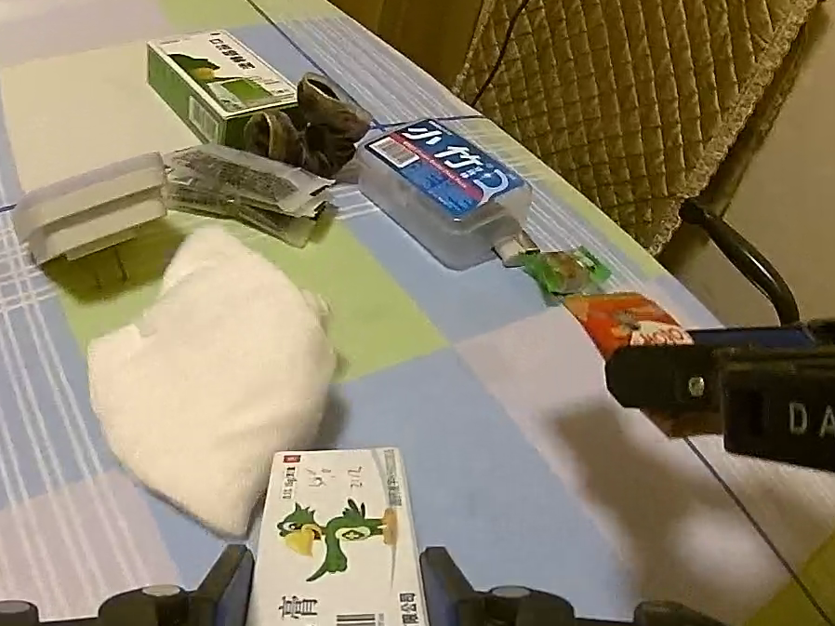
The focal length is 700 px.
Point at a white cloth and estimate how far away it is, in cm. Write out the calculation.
Position in the image: (219, 379)
Edges: (137, 478), (286, 277)
Size in the image = √((286 - 137)² + (478 - 277)²) = 250 px
True size ≈ 8.7 cm
Distance from the camera = focal length × true size / size in the image = 700 × 8.7 / 250 = 24.4 cm
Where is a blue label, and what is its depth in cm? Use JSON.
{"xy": [431, 157], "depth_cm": 34.3}
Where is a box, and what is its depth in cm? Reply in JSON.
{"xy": [209, 77], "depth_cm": 37.2}
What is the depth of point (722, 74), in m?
0.632
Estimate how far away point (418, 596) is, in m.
0.131
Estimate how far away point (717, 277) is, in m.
0.827
